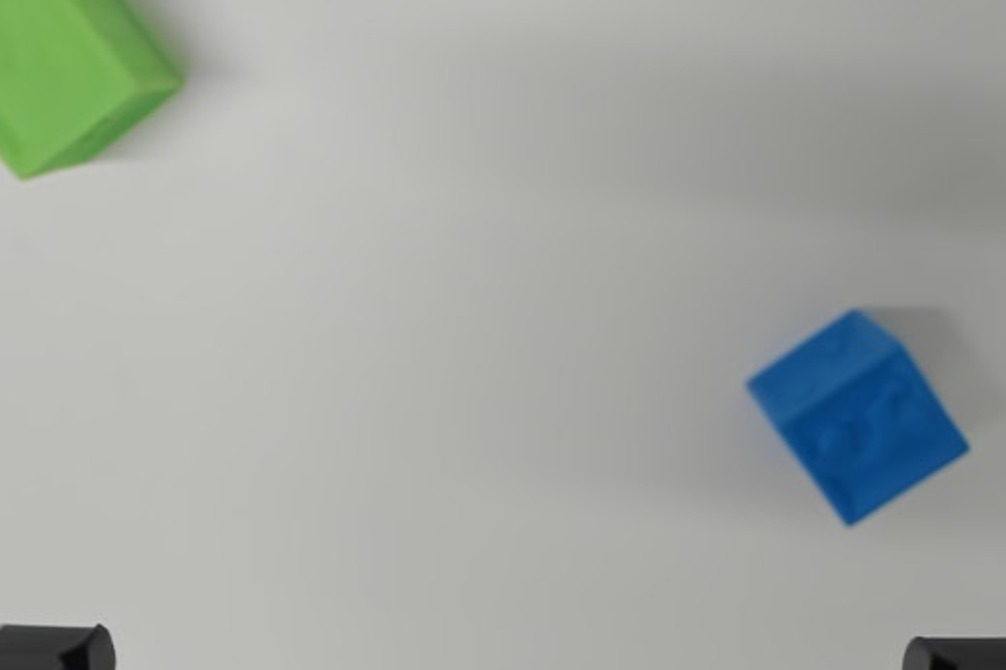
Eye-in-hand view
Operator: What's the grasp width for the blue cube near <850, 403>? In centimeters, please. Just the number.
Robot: 5.2
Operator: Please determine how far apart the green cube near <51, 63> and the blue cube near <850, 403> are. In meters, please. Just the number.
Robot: 0.301
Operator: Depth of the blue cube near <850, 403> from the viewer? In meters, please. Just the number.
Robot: 0.368
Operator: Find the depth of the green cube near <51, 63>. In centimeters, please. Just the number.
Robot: 32.9
